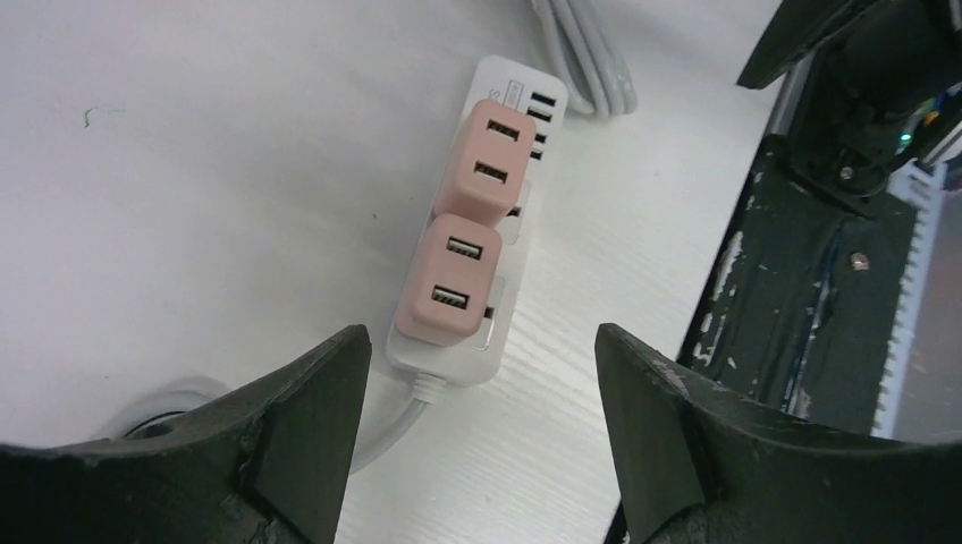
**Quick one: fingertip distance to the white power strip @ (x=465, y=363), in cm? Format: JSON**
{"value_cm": 5.8}

